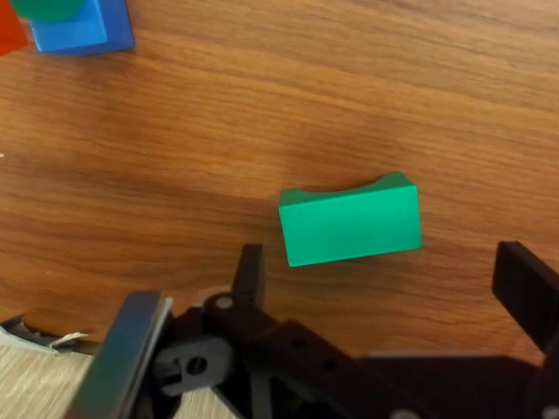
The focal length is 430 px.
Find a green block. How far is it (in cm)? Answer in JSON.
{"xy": [354, 223], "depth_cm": 18.6}
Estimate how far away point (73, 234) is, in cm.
21.9
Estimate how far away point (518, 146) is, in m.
0.21
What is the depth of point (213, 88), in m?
0.20
